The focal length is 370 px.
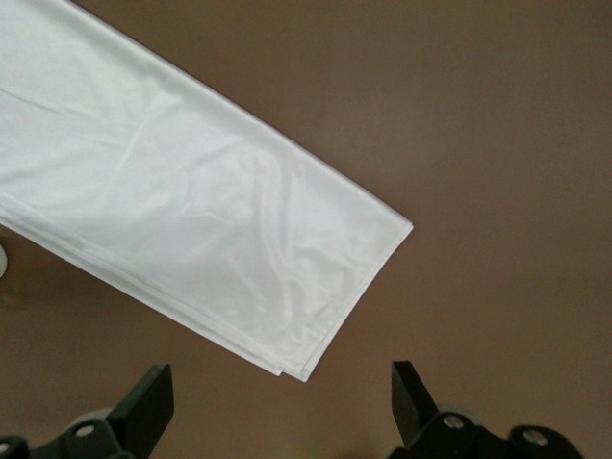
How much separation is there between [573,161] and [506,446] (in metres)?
0.670

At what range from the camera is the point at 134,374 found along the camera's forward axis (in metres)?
0.638

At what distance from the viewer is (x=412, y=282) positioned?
0.635 m

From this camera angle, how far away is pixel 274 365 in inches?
25.25

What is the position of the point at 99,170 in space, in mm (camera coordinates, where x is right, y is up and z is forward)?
(-326, 93, 588)

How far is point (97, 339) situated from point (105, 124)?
35.4 centimetres

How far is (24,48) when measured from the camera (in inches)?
21.78

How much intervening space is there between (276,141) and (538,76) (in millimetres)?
432

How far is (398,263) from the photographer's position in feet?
2.062

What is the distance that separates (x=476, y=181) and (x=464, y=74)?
0.561 feet

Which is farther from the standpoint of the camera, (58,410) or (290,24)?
(58,410)

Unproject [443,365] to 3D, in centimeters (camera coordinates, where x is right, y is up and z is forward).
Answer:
(24.6, -24.4, 66.2)

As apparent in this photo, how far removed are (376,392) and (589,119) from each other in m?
0.585

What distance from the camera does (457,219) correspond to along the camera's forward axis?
2.037 ft

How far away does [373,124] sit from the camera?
1.941 feet

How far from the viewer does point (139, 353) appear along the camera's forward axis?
2.075ft

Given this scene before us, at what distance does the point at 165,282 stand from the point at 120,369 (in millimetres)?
177

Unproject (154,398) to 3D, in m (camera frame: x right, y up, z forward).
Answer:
(-0.054, -0.060, 0.131)

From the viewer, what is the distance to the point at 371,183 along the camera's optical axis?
60.5cm
